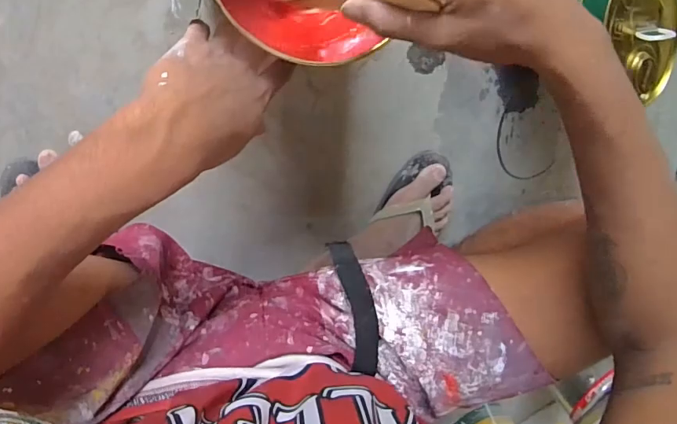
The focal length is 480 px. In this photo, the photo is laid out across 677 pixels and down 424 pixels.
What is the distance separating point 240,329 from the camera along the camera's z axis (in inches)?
16.75

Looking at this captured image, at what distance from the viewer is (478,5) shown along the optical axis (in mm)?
231

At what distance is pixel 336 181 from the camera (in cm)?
61.6

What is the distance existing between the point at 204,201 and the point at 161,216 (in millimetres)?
55

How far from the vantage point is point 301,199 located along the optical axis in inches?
24.21

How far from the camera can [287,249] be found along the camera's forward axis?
2.131 ft

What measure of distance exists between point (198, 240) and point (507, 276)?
0.369 metres

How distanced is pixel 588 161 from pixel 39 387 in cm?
40.7

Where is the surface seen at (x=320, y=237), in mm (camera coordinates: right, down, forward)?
(-23, 34, 657)

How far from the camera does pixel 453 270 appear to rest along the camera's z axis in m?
0.429

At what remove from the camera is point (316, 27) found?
15.40 inches

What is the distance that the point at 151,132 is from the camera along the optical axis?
24.0 cm

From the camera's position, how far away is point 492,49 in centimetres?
24.6

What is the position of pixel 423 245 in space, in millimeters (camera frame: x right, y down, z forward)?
(89, 37, 499)

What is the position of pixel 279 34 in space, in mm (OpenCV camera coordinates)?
(-46, -146, 379)
